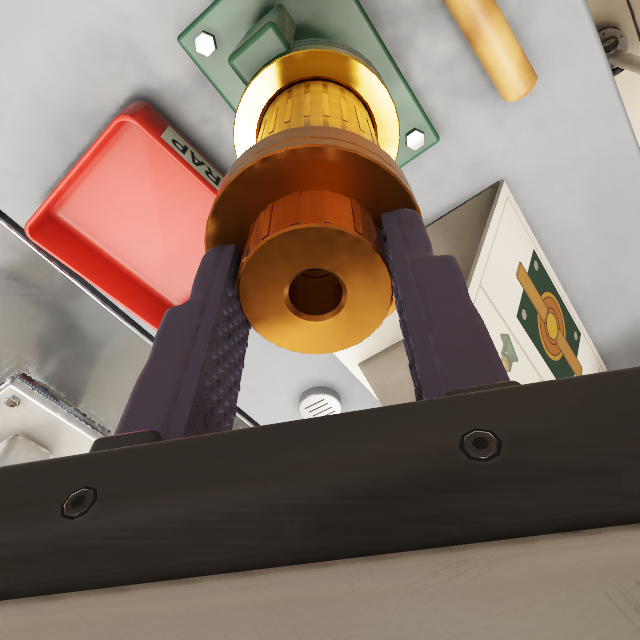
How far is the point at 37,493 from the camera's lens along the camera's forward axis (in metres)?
0.07

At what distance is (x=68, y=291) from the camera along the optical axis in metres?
0.42

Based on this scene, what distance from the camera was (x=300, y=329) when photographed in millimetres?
143

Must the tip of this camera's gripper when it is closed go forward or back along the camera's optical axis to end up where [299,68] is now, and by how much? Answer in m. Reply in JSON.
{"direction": "forward", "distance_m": 0.073}

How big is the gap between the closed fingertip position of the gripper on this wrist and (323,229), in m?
0.03

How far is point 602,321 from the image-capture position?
447 millimetres

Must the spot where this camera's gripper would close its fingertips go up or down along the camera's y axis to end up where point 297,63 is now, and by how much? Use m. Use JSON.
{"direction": "up", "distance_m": 0.094}

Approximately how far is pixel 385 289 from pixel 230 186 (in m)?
0.05

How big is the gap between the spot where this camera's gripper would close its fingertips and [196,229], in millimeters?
257

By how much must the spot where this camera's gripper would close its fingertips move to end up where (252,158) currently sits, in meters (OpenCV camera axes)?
(-0.017, -0.026, -0.011)

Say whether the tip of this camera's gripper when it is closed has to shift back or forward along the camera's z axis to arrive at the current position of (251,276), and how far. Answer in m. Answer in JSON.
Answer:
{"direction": "back", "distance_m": 0.019}

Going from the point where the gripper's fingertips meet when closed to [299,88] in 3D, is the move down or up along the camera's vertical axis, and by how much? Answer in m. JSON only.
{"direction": "up", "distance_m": 0.082}

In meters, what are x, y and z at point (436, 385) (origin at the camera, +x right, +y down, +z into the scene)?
(0.020, 0.011, 0.086)

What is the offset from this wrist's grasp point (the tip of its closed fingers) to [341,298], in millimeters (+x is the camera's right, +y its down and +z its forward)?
(7, 13, -12)

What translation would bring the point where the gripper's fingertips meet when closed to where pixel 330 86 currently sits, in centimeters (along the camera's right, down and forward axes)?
(0.6, -8.3, 7.1)

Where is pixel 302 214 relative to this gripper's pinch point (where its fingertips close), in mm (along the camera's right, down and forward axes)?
(-3, -8, -22)

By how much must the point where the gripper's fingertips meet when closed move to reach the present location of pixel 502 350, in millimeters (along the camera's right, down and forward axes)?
(120, 38, 178)

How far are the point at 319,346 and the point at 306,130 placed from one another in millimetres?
62

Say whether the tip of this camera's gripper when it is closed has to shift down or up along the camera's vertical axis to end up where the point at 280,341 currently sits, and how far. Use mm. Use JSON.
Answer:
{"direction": "down", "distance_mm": 25}

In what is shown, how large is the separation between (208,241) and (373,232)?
5.0cm
